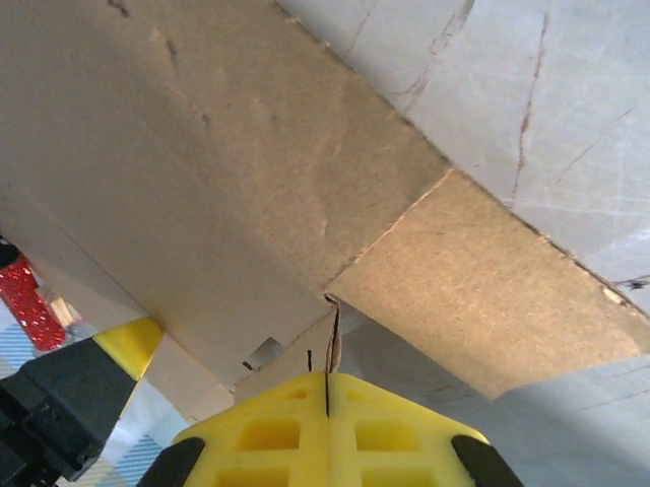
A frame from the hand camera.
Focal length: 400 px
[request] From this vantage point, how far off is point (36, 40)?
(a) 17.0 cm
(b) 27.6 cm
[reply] a
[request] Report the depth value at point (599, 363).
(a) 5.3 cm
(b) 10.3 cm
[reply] b
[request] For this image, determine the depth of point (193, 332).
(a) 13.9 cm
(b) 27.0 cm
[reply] b
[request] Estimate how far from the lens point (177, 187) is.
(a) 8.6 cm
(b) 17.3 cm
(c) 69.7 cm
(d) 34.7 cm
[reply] b
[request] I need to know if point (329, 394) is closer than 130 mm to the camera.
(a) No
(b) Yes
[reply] b
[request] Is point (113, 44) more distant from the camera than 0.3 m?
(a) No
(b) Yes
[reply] a
